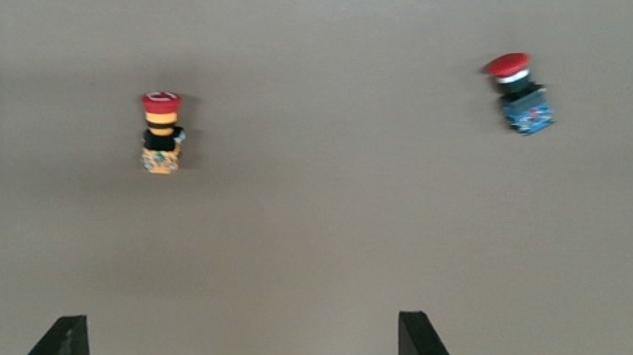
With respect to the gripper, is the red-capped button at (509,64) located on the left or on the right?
Right
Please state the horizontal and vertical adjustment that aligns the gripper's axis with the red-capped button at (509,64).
Right by 0.241 m, up by 0.084 m
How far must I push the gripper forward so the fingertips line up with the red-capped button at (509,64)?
0.360 m
